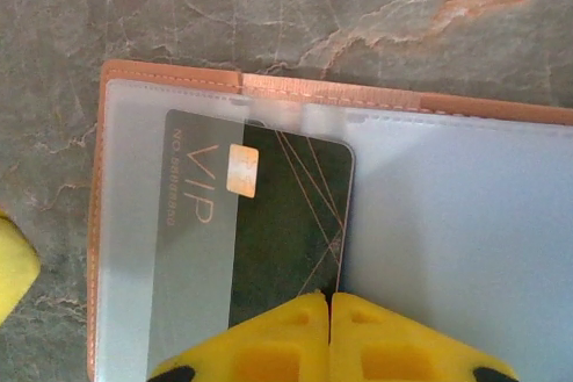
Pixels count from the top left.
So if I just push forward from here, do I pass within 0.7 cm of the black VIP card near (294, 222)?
no
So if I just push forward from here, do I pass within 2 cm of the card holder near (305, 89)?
no
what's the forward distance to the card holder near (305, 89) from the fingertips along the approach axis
It's 2.7 cm.
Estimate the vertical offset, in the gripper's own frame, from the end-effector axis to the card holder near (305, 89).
It's 4.0 cm up.
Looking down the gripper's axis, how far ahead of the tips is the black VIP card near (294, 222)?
1.3 cm ahead.
